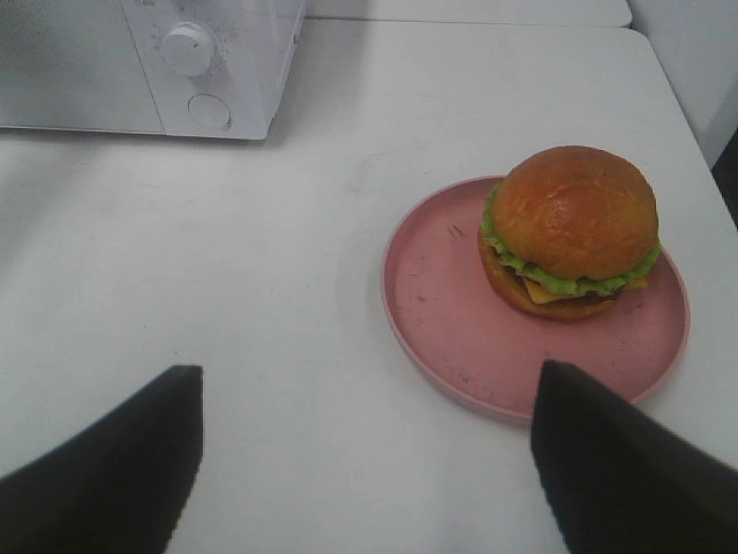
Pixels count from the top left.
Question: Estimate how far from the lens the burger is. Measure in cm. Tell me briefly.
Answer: Looks like 35.8 cm.

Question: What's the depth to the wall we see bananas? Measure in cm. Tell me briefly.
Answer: I can't find the wall we see bananas in this picture.

